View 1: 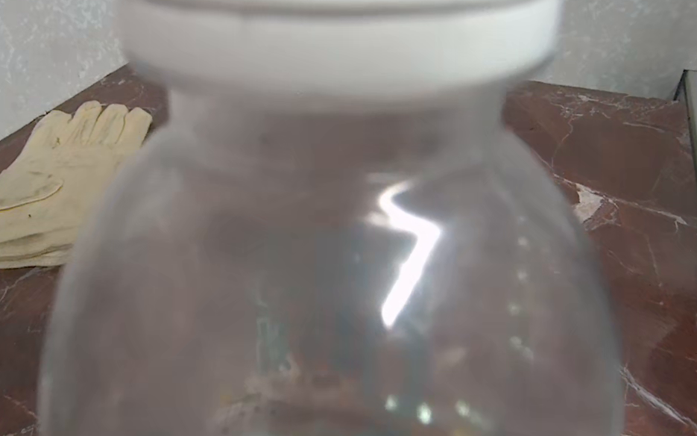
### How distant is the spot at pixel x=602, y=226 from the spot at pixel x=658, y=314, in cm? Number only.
8.5

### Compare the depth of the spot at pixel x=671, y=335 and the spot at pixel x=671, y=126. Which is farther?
spot at pixel x=671, y=126

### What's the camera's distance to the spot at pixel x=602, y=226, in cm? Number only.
43.5

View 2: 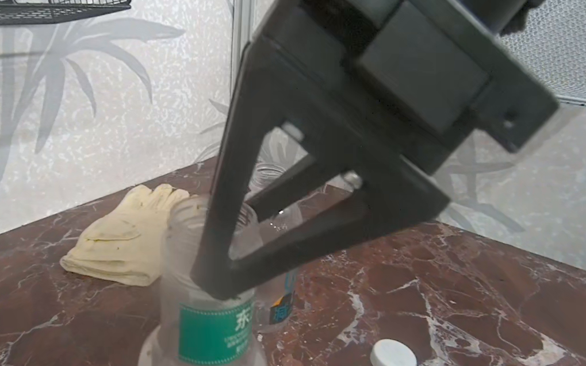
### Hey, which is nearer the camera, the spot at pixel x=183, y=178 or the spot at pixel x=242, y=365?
spot at pixel x=242, y=365

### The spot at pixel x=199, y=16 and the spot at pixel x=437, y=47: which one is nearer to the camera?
spot at pixel x=437, y=47

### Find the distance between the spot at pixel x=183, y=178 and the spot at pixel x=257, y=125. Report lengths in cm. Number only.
66.3

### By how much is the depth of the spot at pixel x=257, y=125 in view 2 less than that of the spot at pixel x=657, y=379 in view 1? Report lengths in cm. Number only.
22.8

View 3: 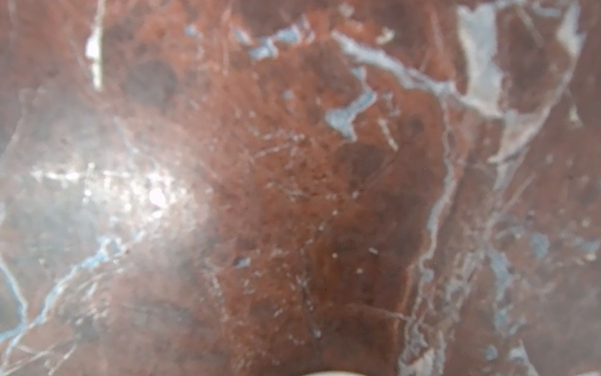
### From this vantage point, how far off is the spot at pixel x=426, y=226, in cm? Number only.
7.6

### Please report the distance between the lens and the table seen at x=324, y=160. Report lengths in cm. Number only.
7.1

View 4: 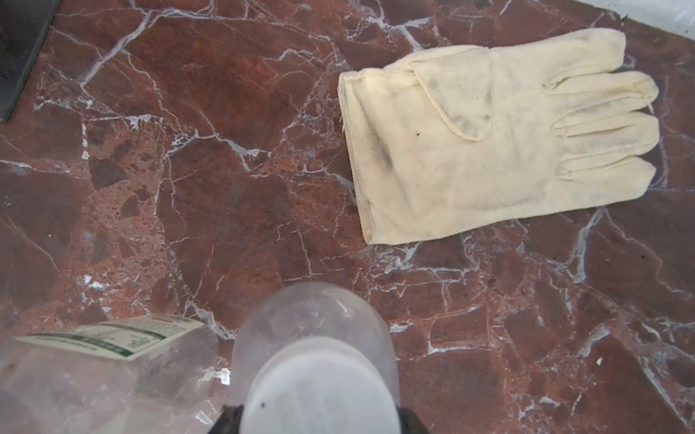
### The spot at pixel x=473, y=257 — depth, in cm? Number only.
26.2

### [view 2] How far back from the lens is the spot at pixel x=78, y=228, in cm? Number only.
53.2

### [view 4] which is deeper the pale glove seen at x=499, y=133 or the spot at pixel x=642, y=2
spot at pixel x=642, y=2

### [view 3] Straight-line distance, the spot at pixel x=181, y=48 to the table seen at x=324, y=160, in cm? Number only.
2.9

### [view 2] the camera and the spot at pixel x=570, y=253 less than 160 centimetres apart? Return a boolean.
true

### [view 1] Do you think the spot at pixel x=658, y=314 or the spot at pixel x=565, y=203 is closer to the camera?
spot at pixel x=658, y=314

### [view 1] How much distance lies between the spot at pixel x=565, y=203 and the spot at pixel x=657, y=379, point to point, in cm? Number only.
15.7

